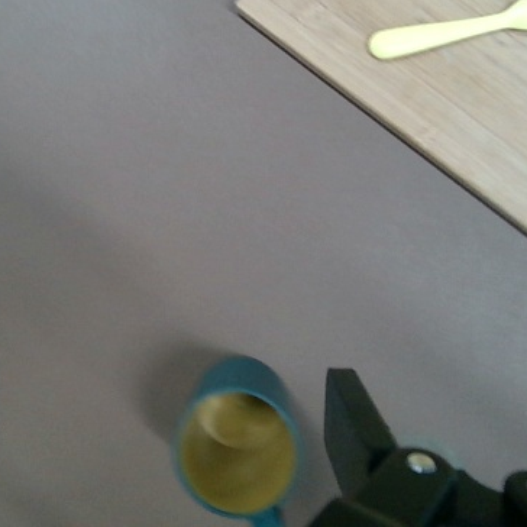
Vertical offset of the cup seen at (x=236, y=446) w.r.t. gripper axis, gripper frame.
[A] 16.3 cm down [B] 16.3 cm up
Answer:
A
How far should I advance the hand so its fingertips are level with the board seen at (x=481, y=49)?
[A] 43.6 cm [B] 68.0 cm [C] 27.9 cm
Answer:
C
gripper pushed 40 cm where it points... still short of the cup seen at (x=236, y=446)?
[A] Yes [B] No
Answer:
B
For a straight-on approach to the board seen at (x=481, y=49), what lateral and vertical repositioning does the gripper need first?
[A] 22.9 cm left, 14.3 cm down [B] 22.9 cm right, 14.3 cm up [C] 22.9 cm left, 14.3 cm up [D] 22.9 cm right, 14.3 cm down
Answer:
B
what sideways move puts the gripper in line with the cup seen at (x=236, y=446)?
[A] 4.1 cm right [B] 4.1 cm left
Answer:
A
